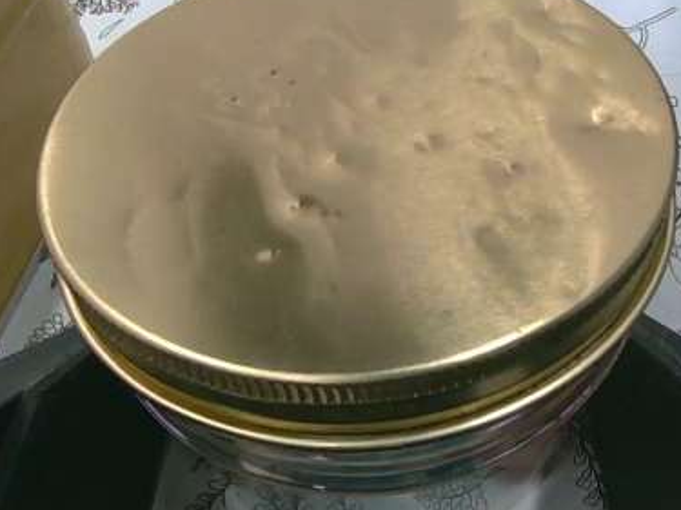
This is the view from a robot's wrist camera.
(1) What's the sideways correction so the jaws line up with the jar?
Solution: 0.2 centimeters to the left.
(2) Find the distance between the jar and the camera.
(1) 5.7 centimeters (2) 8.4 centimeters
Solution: (2) 8.4 centimeters
